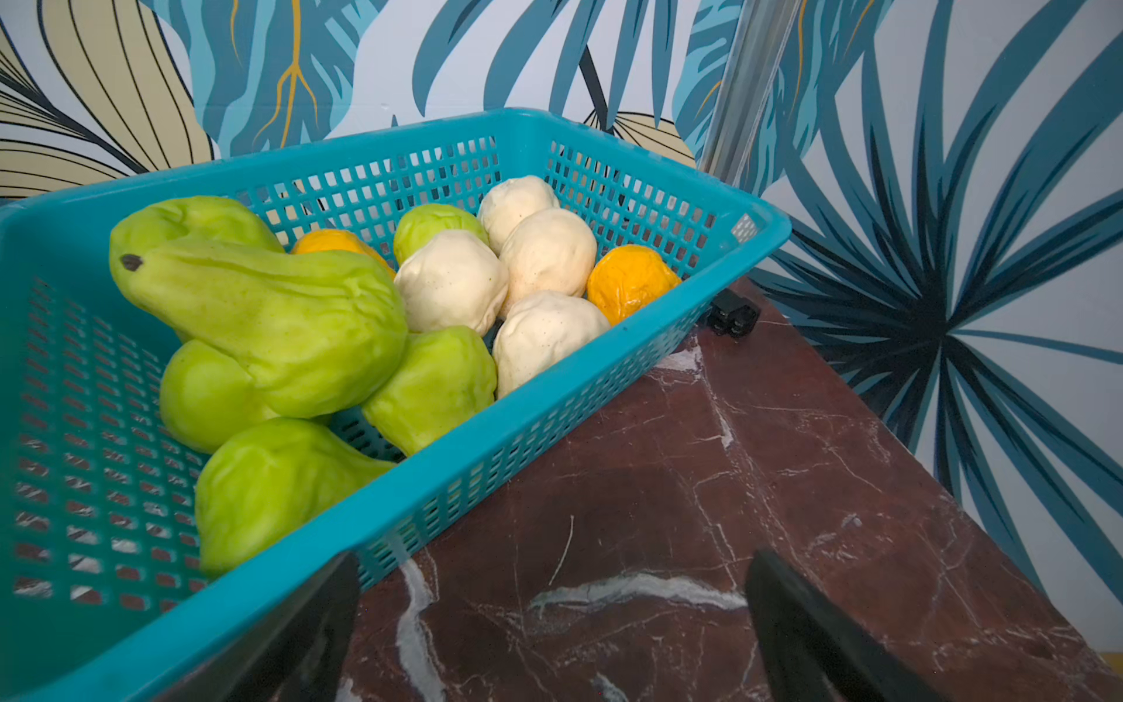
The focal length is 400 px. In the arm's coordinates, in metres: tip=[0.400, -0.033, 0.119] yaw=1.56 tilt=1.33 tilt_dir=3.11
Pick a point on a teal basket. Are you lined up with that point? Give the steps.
Teal basket: pixel (114, 618)
Going straight down, the gripper lands at: (540, 685)
Gap right in the picture ≈ -0.128 m
Gap up in the picture ≈ 0.000 m
Picture right, in the arm's axes = (cos(yaw), sin(yaw)) = (cos(1.56), sin(1.56)) = (0.011, 1.000)
Picture up, in the arm's axes = (-sin(yaw), cos(yaw)) = (-1.000, 0.011)
Move = gap right × picture right + gap up × picture up = -0.128 × (0.011, 1.000) + 0.000 × (-1.000, 0.011) = (-0.001, -0.128) m
Target = tip + move = (0.400, -0.033) + (-0.001, -0.128) = (0.399, -0.161) m
Length of the move = √((-0.001)² + (-0.128)²) = 0.128 m
Lined up (within 0.02 m)? 0.128 ≥ 0.02, so no
